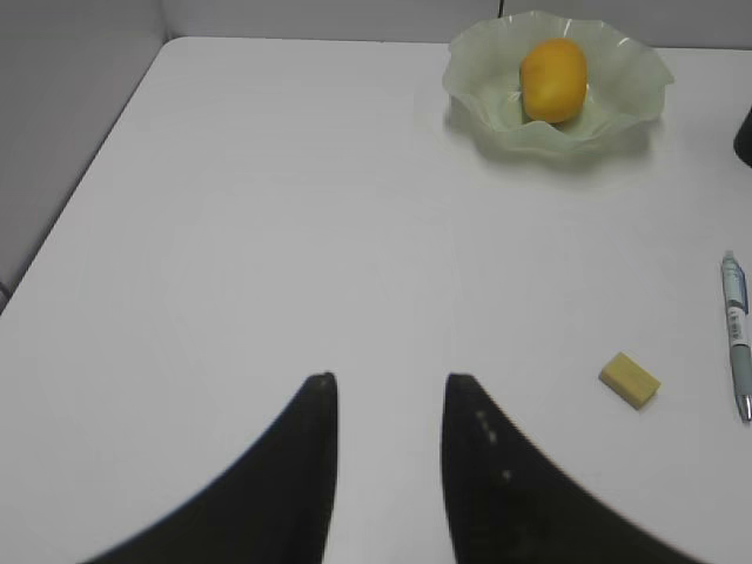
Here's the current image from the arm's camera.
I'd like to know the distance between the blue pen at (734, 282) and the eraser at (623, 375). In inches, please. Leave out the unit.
5.2
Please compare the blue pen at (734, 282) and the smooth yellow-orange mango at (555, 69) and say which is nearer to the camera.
blue pen
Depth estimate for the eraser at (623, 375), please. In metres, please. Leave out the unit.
0.383
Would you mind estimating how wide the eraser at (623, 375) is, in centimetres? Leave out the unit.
2.3
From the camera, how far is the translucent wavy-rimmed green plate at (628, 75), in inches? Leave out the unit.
22.8
